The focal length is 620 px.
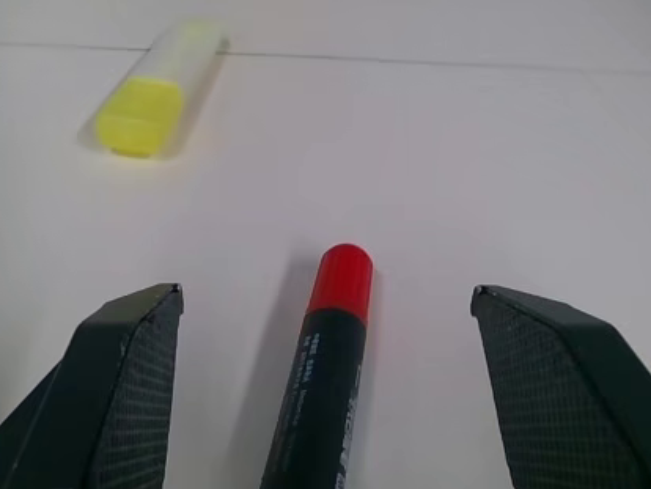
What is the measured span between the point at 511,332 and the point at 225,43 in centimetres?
27.2

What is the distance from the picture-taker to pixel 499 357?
0.309 ft

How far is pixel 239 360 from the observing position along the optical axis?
169 millimetres

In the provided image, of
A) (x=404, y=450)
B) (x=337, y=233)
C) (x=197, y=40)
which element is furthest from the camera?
(x=197, y=40)

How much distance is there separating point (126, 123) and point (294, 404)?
0.140 metres

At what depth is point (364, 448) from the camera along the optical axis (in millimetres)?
150

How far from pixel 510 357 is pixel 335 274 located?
96 millimetres

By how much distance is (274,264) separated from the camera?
0.198 meters

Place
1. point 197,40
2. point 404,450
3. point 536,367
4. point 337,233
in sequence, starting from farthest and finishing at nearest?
point 197,40 → point 337,233 → point 404,450 → point 536,367

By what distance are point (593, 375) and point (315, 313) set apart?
4.14 inches

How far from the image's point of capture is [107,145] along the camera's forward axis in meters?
0.233

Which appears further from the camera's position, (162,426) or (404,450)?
(404,450)

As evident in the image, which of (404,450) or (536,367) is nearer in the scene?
(536,367)

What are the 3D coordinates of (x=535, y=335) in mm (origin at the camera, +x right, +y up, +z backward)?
(27, -12, -83)

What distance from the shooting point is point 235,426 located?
15.3cm

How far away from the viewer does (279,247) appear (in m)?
0.204

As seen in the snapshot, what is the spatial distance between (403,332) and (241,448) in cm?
5.9

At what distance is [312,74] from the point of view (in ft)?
0.995

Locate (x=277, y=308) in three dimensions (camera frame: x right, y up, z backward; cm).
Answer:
(-1.4, -1.9, -18.4)

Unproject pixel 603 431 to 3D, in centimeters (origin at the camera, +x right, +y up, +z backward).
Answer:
(2.9, -2.0, -6.7)

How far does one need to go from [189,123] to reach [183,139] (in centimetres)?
1.3

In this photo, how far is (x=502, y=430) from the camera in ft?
0.298
